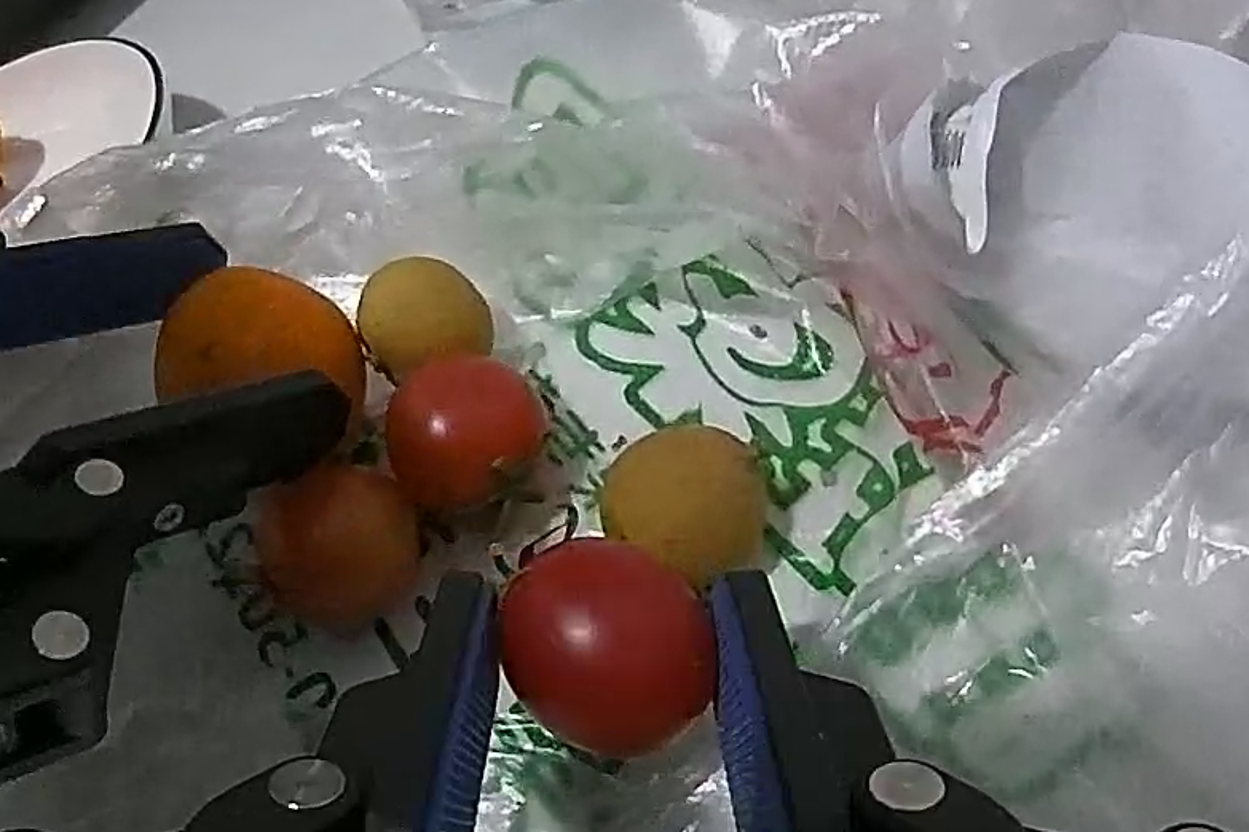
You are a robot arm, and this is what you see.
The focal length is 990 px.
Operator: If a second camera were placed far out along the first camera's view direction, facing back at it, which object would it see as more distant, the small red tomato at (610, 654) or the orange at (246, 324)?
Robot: The small red tomato.
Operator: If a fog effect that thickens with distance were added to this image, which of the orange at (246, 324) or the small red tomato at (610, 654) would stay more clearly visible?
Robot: The small red tomato.
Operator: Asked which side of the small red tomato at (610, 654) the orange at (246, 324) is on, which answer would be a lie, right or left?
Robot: Right.
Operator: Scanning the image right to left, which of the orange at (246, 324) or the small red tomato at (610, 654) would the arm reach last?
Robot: The orange.
